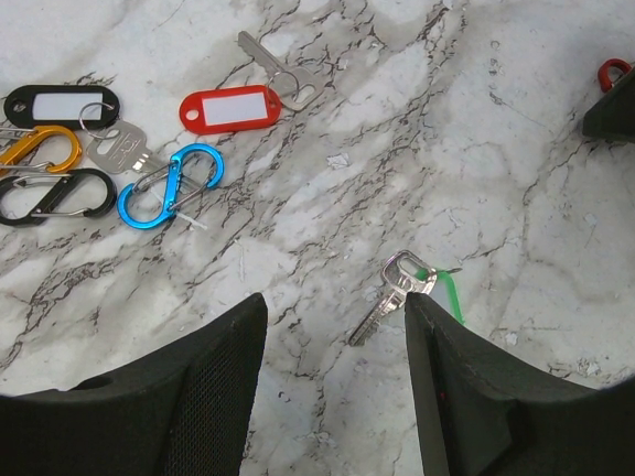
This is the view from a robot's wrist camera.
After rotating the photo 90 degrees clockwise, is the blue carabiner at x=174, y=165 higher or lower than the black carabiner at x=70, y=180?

lower

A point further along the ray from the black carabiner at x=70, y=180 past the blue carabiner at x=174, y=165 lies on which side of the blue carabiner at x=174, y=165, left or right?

right

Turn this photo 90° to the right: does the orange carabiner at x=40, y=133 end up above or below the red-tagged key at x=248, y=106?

above

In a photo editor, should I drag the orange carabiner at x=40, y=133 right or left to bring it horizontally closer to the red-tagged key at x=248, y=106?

right

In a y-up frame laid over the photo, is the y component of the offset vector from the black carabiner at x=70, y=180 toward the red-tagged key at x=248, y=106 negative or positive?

positive

